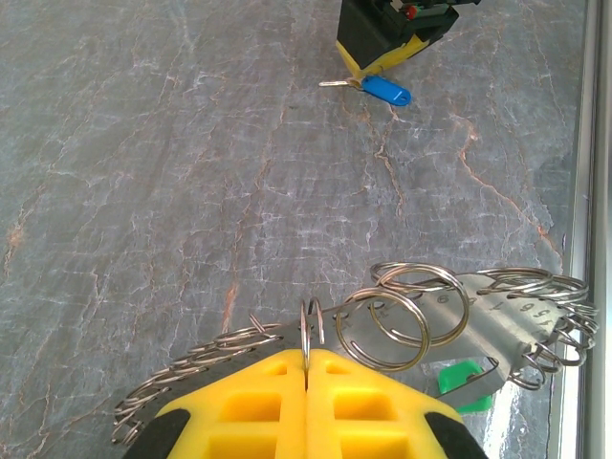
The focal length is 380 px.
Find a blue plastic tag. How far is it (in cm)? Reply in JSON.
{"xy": [375, 85], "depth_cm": 33.4}
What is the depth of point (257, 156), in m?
0.305
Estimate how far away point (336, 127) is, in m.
0.320
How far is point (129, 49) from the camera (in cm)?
39.6
